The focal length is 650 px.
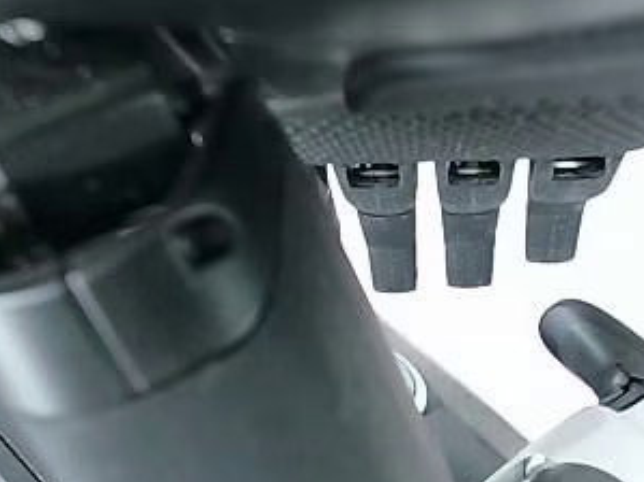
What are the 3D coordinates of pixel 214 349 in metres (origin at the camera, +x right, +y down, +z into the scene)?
(-0.009, 0.009, 0.054)

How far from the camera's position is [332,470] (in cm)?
6.1

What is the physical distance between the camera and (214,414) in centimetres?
5.5

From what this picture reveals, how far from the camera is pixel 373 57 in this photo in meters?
0.06

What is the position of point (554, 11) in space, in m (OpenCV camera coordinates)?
(0.017, -0.017, 0.050)

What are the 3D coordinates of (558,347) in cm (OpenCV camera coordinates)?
(22.7, 10.0, 59.5)

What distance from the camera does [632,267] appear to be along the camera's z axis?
1.888 ft

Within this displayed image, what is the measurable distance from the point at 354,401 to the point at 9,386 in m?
0.03

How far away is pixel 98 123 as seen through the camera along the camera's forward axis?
0.05 meters

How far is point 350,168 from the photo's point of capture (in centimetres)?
13.5

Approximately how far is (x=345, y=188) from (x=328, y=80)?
0.08 meters

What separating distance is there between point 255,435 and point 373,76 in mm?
33

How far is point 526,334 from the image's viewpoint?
0.64 metres

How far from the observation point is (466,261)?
0.595 feet

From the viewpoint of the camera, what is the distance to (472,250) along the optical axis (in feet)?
0.58

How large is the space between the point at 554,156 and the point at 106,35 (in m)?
0.06

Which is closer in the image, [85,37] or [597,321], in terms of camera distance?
[85,37]

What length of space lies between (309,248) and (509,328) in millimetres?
617

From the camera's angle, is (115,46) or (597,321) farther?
(597,321)

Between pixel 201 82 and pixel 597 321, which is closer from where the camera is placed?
pixel 201 82
